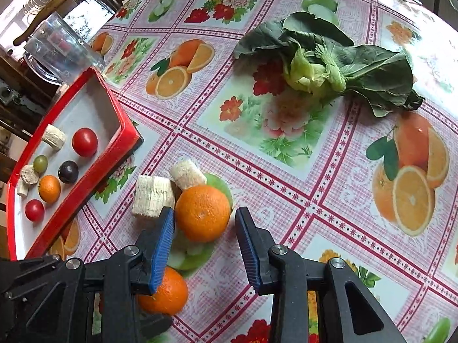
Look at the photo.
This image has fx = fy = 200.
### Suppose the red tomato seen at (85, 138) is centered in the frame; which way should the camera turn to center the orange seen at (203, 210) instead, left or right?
right

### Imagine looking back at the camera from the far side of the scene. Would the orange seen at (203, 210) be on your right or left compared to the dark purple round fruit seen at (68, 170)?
left

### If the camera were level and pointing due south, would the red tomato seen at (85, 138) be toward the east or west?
east

